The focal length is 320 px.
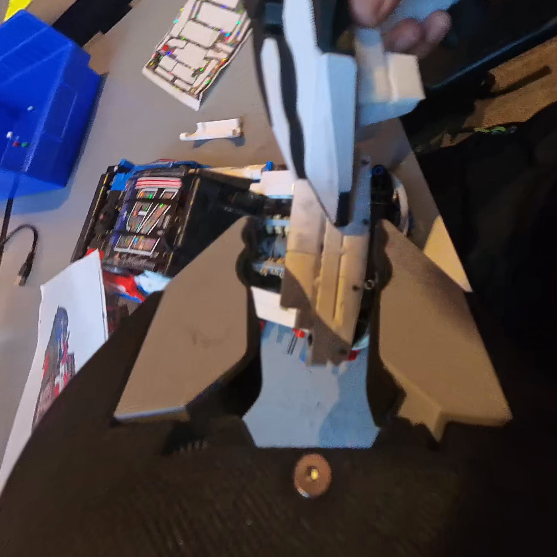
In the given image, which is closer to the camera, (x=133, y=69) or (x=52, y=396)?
(x=52, y=396)

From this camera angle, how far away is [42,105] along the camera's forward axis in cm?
59.8

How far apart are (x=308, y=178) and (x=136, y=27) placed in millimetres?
526

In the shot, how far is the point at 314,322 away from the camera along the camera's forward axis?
146mm

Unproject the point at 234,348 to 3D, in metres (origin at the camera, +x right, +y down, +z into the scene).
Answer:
(-0.010, 0.016, 0.078)

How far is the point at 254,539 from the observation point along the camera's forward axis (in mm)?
47

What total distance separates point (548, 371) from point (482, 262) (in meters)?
0.084

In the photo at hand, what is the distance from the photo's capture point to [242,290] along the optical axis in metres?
0.095

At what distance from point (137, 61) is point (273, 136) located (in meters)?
0.309

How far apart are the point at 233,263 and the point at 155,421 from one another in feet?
0.164

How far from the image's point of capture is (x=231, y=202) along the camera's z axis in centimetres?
19.1

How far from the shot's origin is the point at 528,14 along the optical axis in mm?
175

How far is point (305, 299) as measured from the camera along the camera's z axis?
0.479 feet

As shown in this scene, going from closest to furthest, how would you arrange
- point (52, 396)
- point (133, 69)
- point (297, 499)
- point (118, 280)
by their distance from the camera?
point (297, 499) → point (118, 280) → point (52, 396) → point (133, 69)

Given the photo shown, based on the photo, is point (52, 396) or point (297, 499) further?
point (52, 396)

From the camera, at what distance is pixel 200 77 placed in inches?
13.90

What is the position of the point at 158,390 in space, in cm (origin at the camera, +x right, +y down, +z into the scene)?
(-2.4, 2.2, 7.2)

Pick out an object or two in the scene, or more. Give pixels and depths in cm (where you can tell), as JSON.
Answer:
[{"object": "blue bin", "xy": [12, 108], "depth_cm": 63.4}, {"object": "black cable", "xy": [27, 267]}, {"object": "half-built lego car", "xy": [149, 220], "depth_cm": 22.7}, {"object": "sticker sheet", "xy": [207, 34], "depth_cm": 36.7}, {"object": "grey table", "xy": [149, 117], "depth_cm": 39.9}, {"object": "white lego panel", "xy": [331, 282], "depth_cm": 14.3}]
